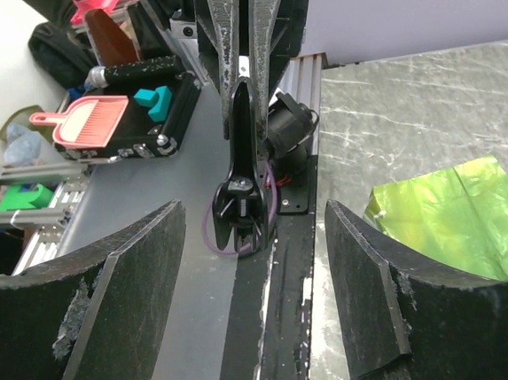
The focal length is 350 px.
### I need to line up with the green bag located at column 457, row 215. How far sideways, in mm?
Looks like 175mm right.

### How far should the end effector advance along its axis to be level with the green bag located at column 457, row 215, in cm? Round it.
About 8cm, forward only.

